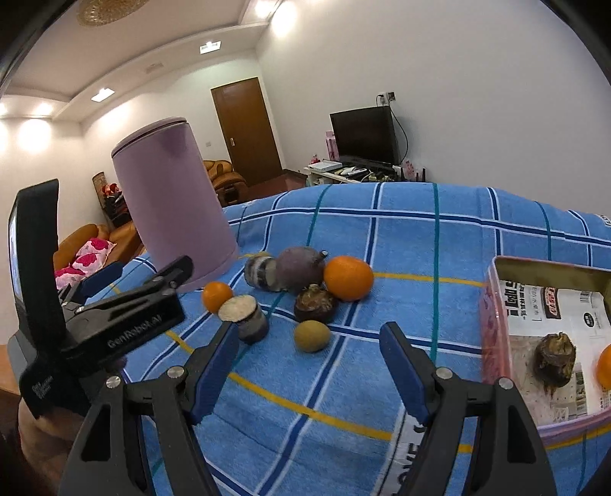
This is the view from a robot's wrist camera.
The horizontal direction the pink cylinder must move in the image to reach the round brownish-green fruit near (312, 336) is right.
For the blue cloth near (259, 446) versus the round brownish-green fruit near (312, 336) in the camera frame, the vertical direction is down.
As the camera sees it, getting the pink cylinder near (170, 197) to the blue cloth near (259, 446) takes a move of 0.136 metres to the right, 0.205 metres down and 0.124 metres back.
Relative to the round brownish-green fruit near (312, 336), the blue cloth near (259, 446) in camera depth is closer.
